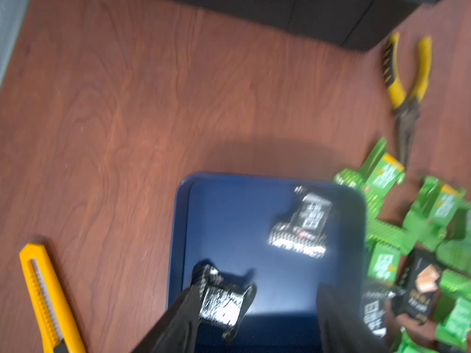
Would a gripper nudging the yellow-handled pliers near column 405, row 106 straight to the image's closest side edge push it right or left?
Right.
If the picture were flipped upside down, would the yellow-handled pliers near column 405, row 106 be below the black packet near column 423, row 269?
Yes.
